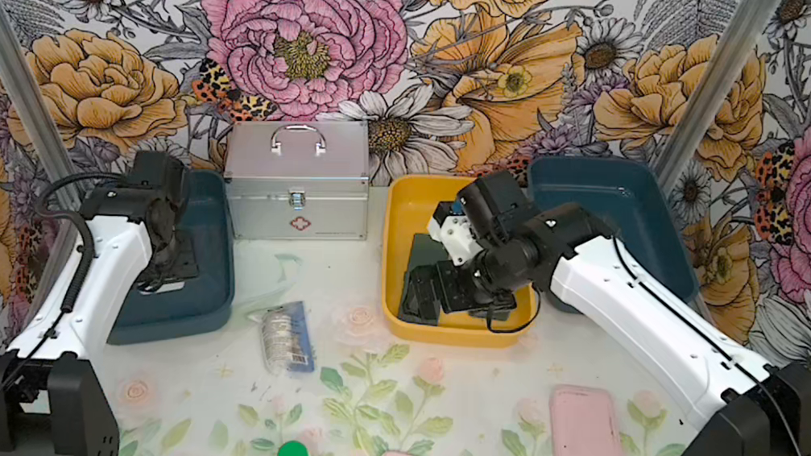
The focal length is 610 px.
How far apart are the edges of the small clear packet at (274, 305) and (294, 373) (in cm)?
12.2
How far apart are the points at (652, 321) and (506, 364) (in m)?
0.506
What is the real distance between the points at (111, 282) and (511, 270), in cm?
39.4
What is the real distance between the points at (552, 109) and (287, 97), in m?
0.491
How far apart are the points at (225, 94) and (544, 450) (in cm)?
79.3
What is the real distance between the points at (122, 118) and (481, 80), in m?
0.661
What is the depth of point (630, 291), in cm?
53.4
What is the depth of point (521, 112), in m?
1.131
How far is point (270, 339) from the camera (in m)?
0.985
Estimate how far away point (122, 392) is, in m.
0.958
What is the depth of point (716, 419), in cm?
44.9
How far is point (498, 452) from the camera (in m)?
0.901
